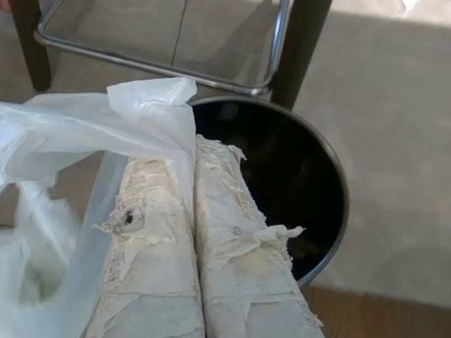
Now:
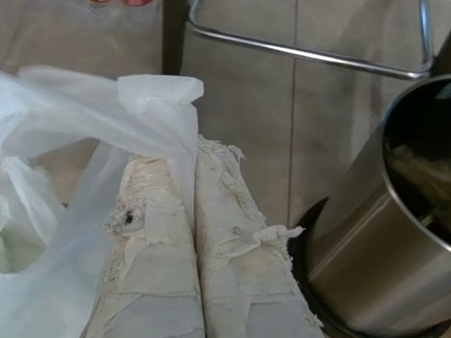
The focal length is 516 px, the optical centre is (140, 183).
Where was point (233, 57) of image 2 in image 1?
[109, 66]
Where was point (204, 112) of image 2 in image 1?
hidden
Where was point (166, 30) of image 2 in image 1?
[22, 38]
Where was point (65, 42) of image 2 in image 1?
out of view
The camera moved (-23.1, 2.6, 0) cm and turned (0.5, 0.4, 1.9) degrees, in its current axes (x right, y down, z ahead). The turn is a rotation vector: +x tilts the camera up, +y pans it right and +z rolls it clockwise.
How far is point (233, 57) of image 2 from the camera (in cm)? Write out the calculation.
Match in image 1: (109, 66)
Lens distortion: small
Corrected for the turn = (109, 66) rotated by (-0.5, -0.4, -1.9) degrees = (102, 72)
Parallax in x = 102 - 233 = -131 px
Pixels from centre = 102 - 140 = -38 px
Depth = (focal length * move right - pixels from centre * move ahead) / parallax = (516 * (-23.1) - (-38) * 0) / (-131) = (-11919.6 - 0) / (-131) = -11919.6 / (-131) = 91.0 cm
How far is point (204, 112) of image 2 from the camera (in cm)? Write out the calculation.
Match in image 1: hidden, so can't triangulate
Depth by eye: about 85.4 cm
